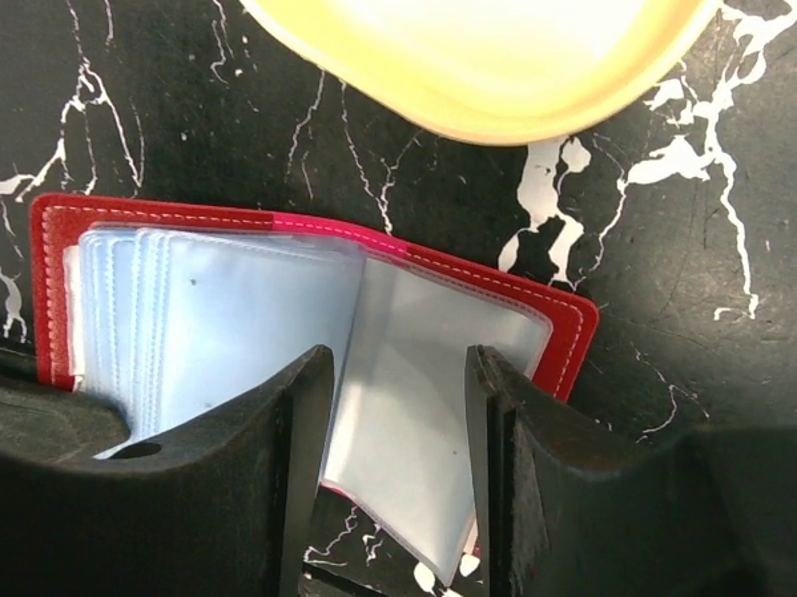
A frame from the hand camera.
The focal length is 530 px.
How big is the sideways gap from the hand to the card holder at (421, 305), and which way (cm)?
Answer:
right: 0.7 cm
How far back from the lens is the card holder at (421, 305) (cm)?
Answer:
about 16.0 cm
